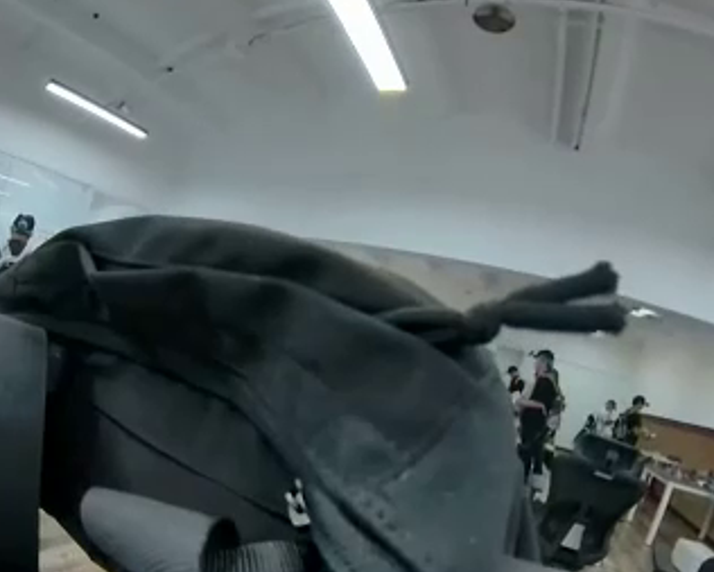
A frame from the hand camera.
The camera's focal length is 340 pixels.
Question: Point (x=595, y=227) vs point (x=270, y=213): is the first one nearer the camera?
A) Yes
B) No
Answer: A

Question: Point (x=371, y=118) and point (x=615, y=462): which one is nearer to the camera?
A) point (x=615, y=462)
B) point (x=371, y=118)
Answer: A

Question: Not the pixel distance, the real one: how far is point (x=227, y=157) from point (x=615, y=462)?
A) 3.2 m
B) 2.0 m
C) 5.2 m
D) 1.2 m
Answer: C

Question: Estimate depth: point (x=556, y=491).
A) 0.4 m
B) 1.0 m
C) 1.5 m
D) 0.6 m
Answer: C

Question: Which lies at the greater depth: point (x=227, y=157) or point (x=373, y=168)?
A) point (x=373, y=168)
B) point (x=227, y=157)
Answer: B

Question: Let me check the distance from point (x=373, y=168) to point (x=595, y=227).
A) 2.2 m
B) 7.7 m
C) 3.3 m
D) 5.1 m
Answer: A

Question: Distance of point (x=270, y=213) relative to point (x=556, y=491)?
A) 6.7 m
B) 11.7 m
C) 3.8 m
Answer: C

